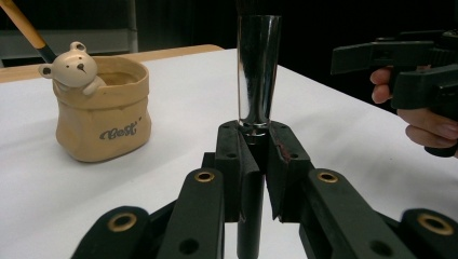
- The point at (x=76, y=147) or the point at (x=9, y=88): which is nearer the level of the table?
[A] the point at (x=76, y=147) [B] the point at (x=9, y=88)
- B
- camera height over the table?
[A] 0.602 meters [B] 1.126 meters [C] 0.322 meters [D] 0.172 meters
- D
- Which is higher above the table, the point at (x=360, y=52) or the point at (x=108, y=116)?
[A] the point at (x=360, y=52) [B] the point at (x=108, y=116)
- A
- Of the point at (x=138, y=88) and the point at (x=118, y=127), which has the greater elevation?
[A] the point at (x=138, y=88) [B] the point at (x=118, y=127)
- A
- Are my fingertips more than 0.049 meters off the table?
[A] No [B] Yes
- B
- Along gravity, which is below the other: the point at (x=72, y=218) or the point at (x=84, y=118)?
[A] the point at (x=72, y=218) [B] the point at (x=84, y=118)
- A
